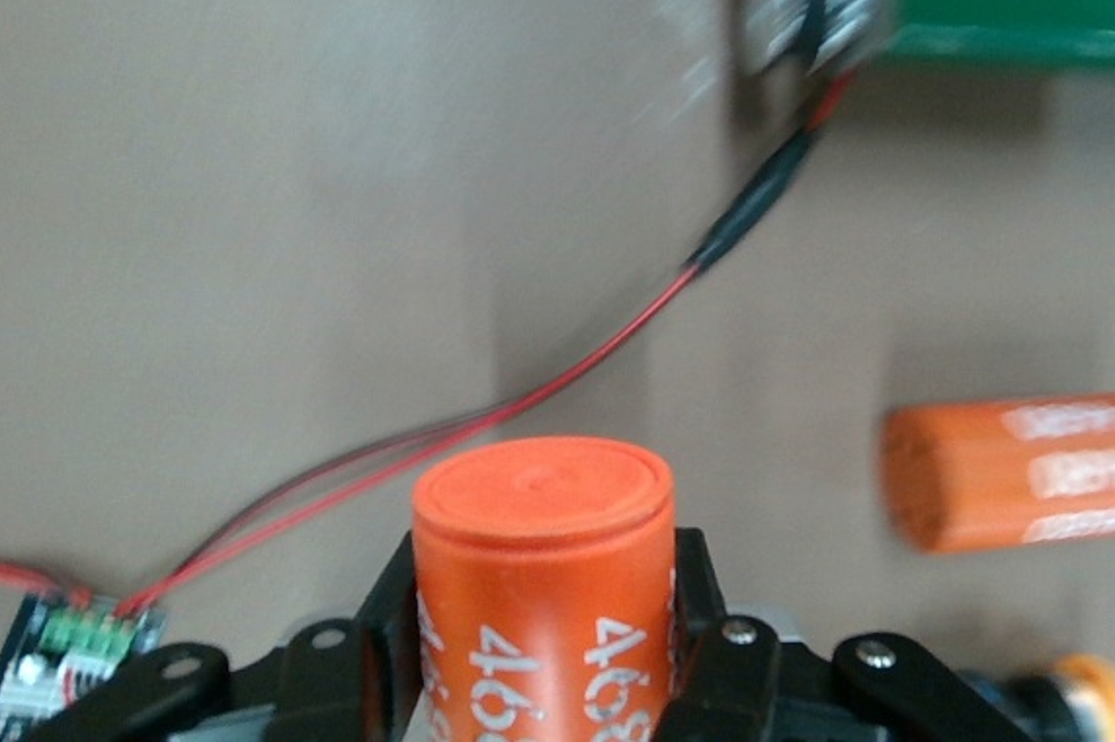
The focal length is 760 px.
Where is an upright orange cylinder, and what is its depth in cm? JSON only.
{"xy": [539, 592], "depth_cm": 11.2}
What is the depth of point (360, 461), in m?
0.226
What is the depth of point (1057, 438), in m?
0.224
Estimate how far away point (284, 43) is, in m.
0.217
